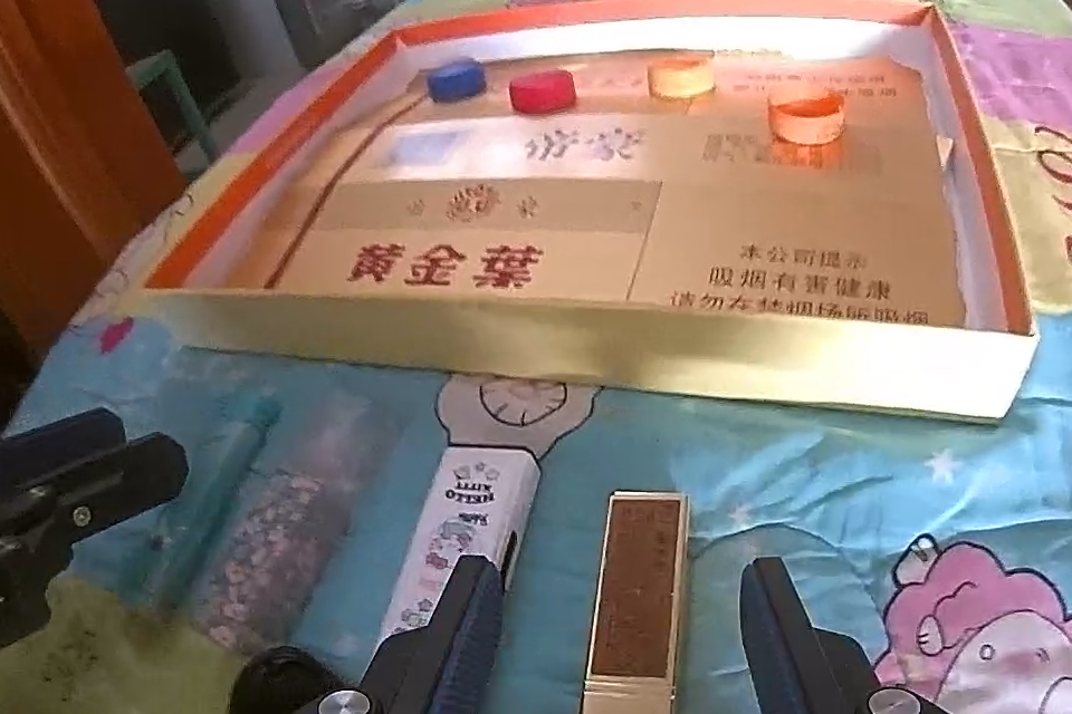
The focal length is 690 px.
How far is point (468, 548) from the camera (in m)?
0.155
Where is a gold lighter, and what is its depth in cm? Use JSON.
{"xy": [637, 626], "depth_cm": 13.1}
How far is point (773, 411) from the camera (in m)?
0.176
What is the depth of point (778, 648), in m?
0.091
